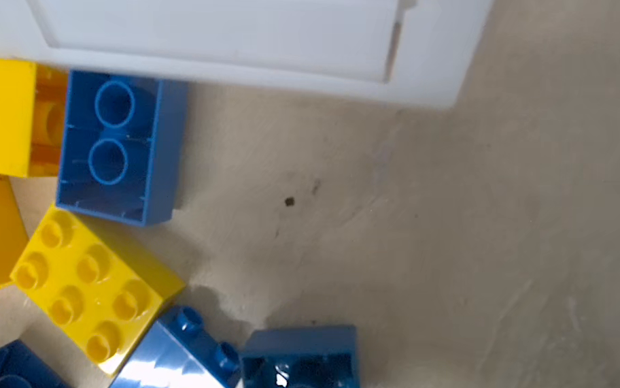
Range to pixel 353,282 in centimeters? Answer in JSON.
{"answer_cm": 14.7}
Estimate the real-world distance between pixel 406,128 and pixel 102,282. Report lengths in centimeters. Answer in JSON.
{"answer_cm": 10.3}
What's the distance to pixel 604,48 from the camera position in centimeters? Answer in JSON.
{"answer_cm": 13.8}
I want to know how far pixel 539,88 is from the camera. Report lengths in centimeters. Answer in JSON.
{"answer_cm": 14.0}
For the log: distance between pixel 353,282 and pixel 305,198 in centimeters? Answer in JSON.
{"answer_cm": 2.8}
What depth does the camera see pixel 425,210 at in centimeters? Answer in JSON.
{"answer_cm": 14.4}
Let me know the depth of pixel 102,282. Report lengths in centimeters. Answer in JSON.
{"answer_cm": 13.6}
